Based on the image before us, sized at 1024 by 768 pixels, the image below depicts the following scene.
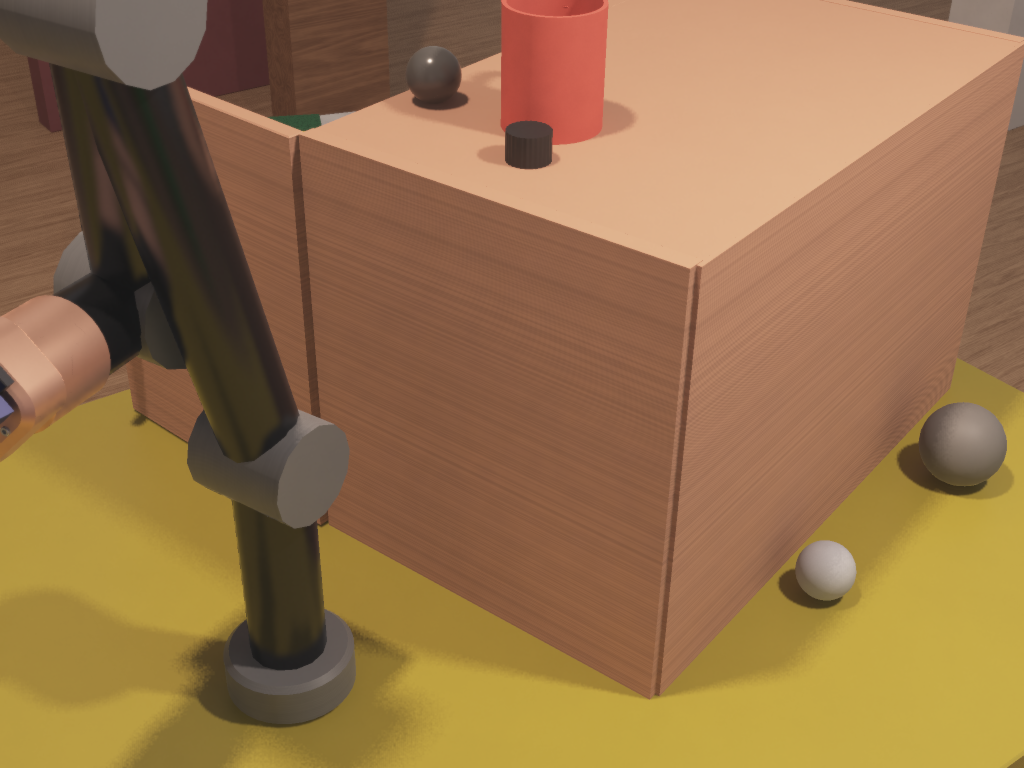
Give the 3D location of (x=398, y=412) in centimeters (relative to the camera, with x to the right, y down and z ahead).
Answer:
(-8.2, 2.1, 96.9)

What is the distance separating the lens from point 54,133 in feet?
11.97

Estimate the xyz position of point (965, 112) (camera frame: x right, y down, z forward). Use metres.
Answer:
(0.347, -0.208, 1.029)

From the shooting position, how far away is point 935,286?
1.12 meters

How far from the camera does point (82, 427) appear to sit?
1.20 meters

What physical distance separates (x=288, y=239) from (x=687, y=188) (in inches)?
11.45

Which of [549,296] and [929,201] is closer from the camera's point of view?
[549,296]

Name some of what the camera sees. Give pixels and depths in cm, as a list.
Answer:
- ball (962, 444): 110.0 cm

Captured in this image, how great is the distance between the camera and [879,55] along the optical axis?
106.0cm

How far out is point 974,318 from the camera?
2.85m

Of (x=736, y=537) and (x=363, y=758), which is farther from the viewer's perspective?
(x=736, y=537)

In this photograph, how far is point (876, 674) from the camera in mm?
953

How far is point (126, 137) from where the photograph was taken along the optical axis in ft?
2.10

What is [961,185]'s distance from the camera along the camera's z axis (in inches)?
42.69

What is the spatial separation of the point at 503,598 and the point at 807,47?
19.60 inches

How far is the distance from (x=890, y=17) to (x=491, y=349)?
0.52 meters

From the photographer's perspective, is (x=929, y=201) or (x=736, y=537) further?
(x=929, y=201)

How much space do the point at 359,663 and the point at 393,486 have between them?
13.5 cm
